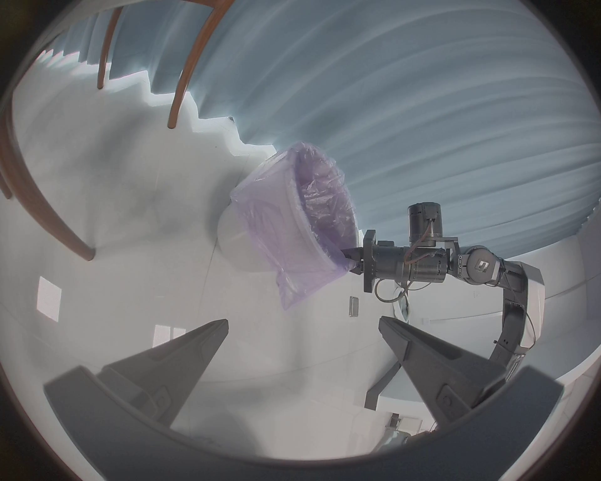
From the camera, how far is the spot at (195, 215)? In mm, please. 414
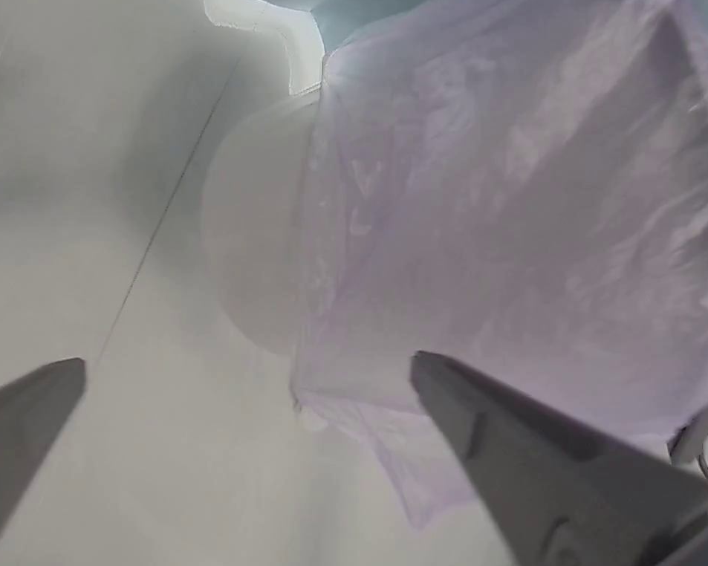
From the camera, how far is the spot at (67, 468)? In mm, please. 276
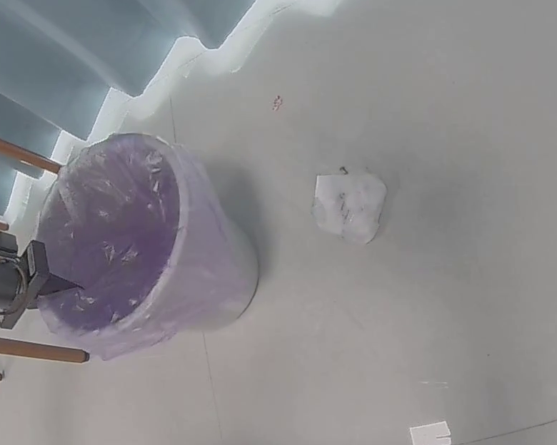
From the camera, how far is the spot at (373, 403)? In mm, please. 425
